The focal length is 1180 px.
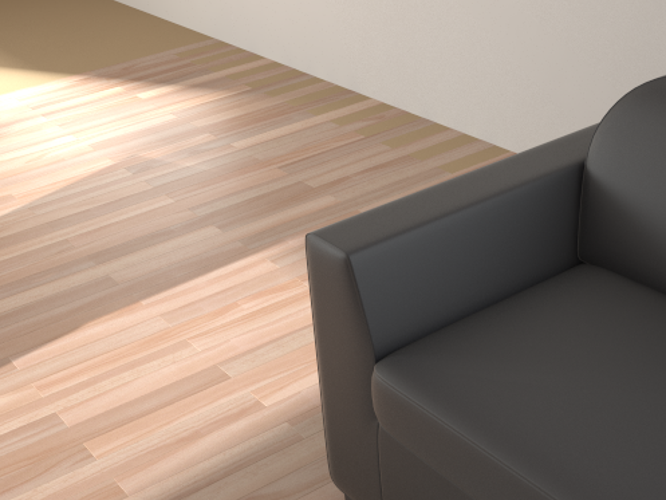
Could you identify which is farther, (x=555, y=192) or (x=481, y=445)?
(x=555, y=192)

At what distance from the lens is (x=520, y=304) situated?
2.38 meters

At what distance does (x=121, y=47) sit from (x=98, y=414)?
10.9 ft

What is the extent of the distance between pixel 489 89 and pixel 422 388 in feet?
7.60

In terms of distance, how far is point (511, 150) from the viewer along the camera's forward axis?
430 cm

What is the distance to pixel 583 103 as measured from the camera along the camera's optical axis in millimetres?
3905

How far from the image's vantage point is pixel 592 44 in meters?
3.77

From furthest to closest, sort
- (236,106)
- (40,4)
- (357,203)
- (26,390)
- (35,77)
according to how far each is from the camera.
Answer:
(40,4) → (35,77) → (236,106) → (357,203) → (26,390)

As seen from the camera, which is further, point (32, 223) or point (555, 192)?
point (32, 223)

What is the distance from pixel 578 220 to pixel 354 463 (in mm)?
688

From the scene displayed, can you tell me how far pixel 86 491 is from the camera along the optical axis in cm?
276

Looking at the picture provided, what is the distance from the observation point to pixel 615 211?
8.02ft

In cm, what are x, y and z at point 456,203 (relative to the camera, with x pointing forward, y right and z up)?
(241, 25, 10)

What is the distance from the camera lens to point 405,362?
2233 millimetres

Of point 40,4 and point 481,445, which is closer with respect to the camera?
point 481,445

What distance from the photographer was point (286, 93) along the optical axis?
16.7 feet

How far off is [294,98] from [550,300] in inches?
111

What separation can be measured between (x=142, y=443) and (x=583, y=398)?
1.23m

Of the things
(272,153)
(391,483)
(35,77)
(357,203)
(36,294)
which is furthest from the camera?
(35,77)

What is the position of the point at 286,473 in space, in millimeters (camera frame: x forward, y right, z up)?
(2751, -106, -495)

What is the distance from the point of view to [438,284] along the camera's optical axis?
7.72 feet

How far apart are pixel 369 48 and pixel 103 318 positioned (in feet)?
6.25

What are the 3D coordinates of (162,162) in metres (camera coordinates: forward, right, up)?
(4.50, -0.65, 0.33)
